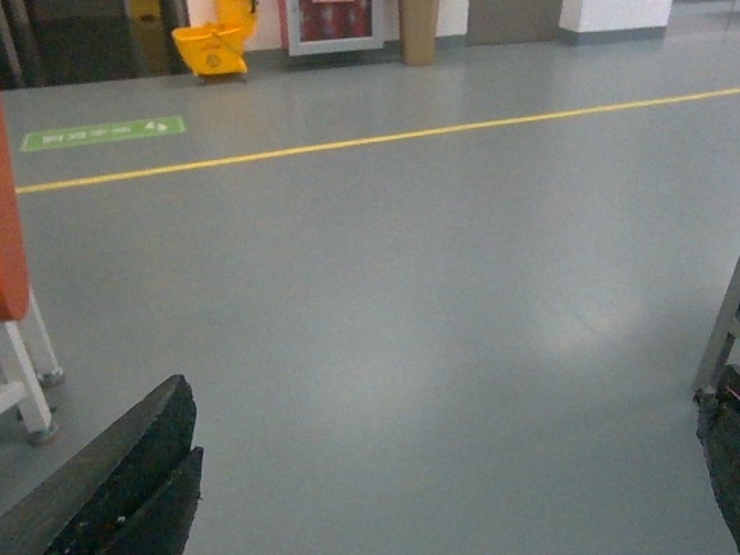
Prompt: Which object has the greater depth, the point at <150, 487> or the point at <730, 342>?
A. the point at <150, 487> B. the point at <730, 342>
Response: B

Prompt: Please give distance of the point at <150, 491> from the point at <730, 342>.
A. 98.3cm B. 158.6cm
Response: B

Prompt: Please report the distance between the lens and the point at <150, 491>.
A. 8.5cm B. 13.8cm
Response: A

